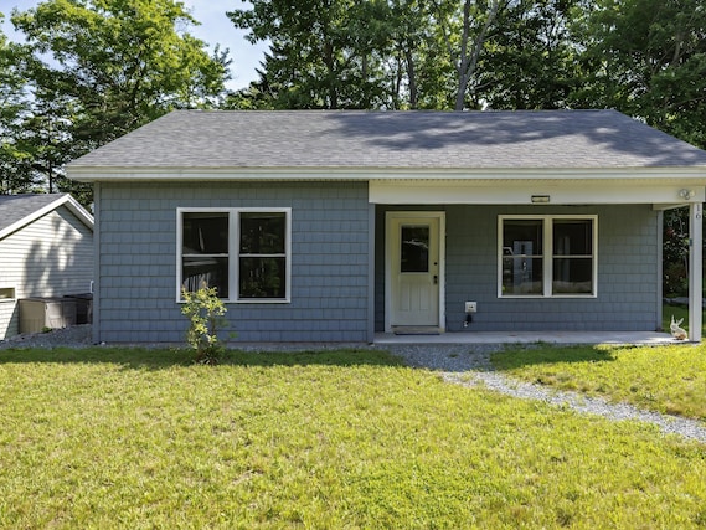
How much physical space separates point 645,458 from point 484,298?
5.32 meters

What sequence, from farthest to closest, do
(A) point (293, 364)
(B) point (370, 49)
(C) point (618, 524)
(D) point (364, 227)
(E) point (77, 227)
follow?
(B) point (370, 49), (E) point (77, 227), (D) point (364, 227), (A) point (293, 364), (C) point (618, 524)

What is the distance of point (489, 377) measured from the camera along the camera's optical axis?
5498 mm

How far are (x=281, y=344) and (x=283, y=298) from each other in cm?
69

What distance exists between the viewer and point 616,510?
268 centimetres

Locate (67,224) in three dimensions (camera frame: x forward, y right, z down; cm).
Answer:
(1321, -736, -106)

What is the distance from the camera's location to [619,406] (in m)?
4.45

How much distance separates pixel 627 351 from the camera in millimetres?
6652

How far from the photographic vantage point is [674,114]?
14.7m

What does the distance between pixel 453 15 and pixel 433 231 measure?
624 inches

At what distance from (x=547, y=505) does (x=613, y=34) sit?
1652 centimetres

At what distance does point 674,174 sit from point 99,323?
8540 mm

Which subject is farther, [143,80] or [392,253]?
[143,80]

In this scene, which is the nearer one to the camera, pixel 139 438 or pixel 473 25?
pixel 139 438

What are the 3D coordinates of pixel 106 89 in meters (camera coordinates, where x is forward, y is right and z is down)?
(20.65, -9.99, -7.09)

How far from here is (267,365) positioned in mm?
6035

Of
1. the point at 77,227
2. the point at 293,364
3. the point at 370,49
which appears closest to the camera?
the point at 293,364

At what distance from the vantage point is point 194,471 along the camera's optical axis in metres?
3.21

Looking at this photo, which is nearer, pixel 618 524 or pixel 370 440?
pixel 618 524

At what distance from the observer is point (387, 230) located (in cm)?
864

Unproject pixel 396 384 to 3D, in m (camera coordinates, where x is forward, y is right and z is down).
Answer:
(5.18, 0.45, 1.23)

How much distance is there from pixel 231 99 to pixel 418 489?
21.2 meters

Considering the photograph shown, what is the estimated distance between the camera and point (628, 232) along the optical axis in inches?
331
